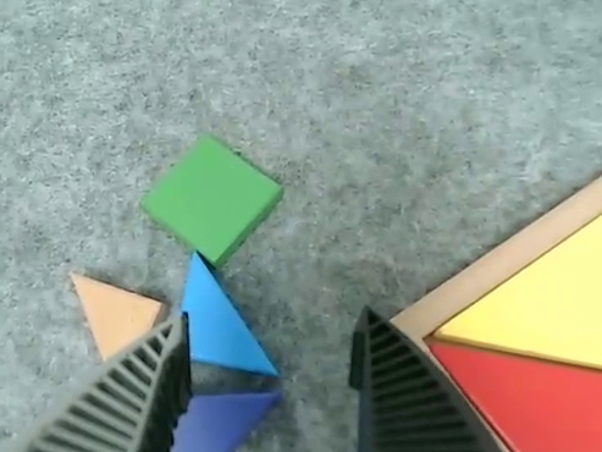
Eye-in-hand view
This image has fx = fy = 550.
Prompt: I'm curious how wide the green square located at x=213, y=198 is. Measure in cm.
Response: 3.3 cm

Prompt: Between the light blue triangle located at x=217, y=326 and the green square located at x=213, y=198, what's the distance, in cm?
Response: 4.0 cm

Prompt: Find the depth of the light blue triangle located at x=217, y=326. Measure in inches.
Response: 6.2 in

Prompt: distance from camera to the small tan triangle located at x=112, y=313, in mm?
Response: 162 mm

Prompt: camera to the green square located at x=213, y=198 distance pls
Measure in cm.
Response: 17.1 cm

